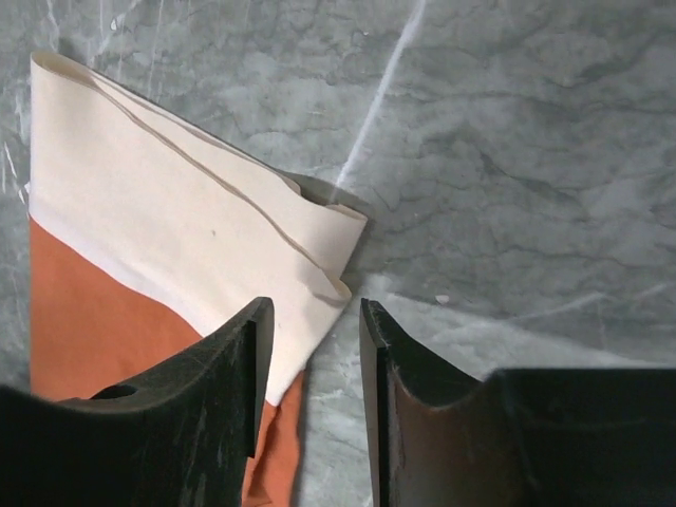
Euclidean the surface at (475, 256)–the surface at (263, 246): 7.8 cm
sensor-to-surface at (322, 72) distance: 13.7 cm
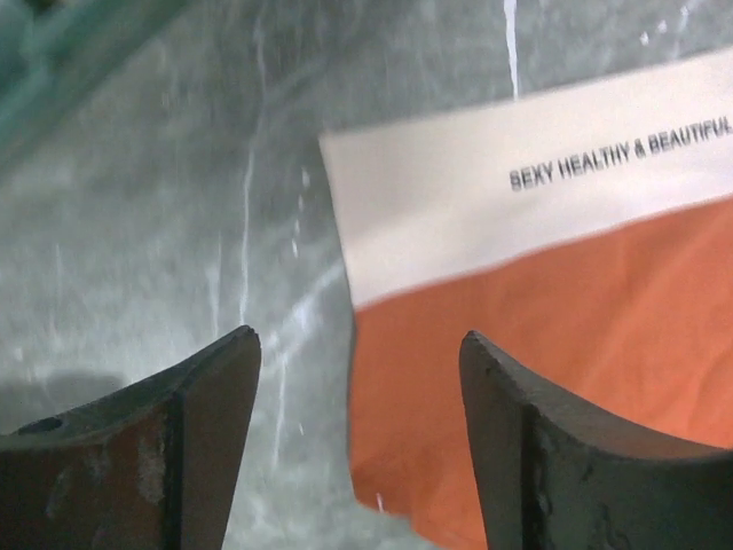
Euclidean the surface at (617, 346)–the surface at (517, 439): 22.1 cm
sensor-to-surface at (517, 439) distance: 8.7 cm
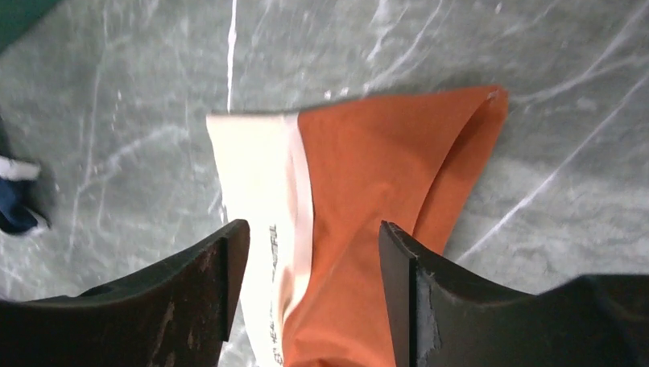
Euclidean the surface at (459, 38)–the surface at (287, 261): 18.6 cm
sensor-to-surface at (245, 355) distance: 32.3 cm
